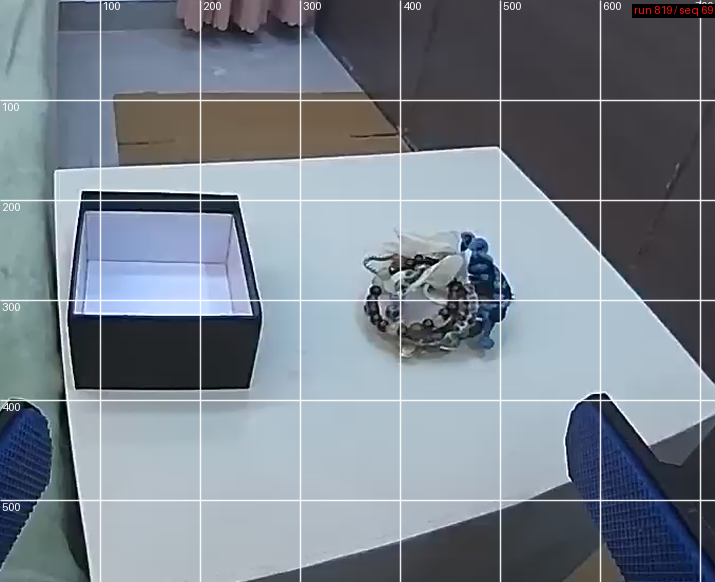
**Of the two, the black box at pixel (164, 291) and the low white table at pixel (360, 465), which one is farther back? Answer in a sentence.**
Of the black box at pixel (164, 291) and the low white table at pixel (360, 465), the camera is farther from the black box.

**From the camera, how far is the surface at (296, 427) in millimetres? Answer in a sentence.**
From the look of it, the surface at (296, 427) is 370 millimetres from the camera.

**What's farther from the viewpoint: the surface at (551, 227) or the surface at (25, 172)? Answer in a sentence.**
As for the surface at (551, 227) and the surface at (25, 172), the farther away is the surface at (551, 227).

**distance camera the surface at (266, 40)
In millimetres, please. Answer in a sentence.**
The distance between the lens and the surface at (266, 40) is 1922 millimetres.

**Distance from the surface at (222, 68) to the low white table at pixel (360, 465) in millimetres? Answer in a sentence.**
The real-world distance between the low white table at pixel (360, 465) and the surface at (222, 68) is approximately 1576 millimetres.

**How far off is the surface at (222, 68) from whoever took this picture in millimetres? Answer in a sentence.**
Along the camera's viewing axis, the surface at (222, 68) is 1711 millimetres out.

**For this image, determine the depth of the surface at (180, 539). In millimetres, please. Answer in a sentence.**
The surface at (180, 539) has a depth from the camera of 299 millimetres.

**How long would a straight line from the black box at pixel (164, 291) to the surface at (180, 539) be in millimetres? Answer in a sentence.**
Going straight from the black box at pixel (164, 291) to the surface at (180, 539) covers 181 millimetres.

